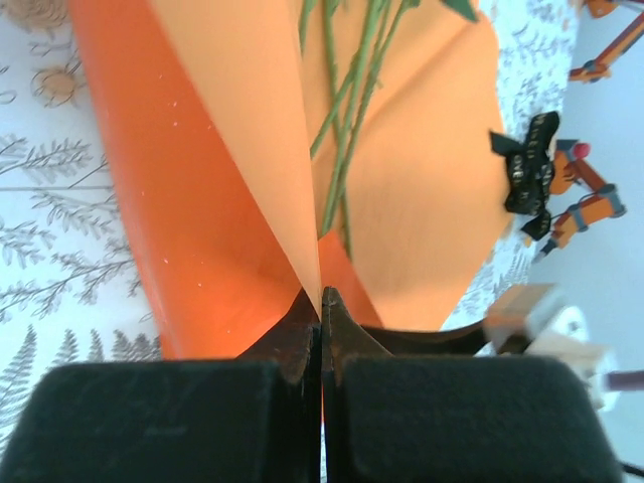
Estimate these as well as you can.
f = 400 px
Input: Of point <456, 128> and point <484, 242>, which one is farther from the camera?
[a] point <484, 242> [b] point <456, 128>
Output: a
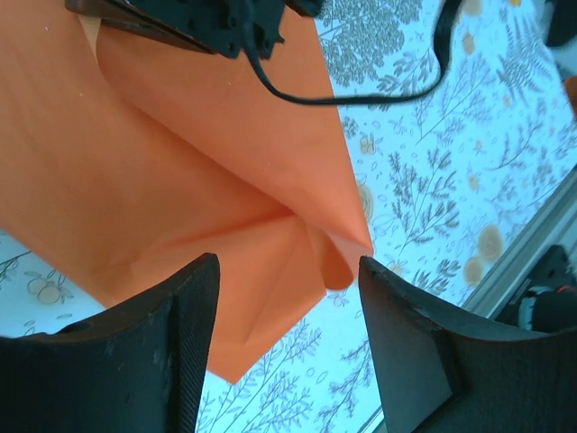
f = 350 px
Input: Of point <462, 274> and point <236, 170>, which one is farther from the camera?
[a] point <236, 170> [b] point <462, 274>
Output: b
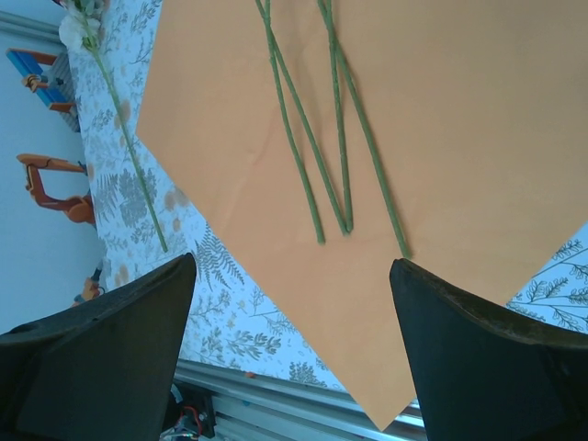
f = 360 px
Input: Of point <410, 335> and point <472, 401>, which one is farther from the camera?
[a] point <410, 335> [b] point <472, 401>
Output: a
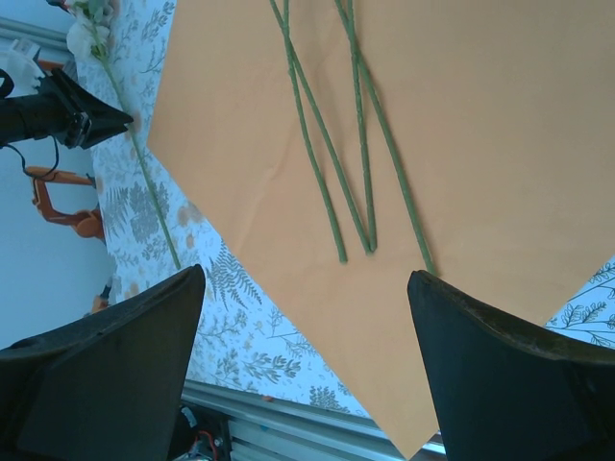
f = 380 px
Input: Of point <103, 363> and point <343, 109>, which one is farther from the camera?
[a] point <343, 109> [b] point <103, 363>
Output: a
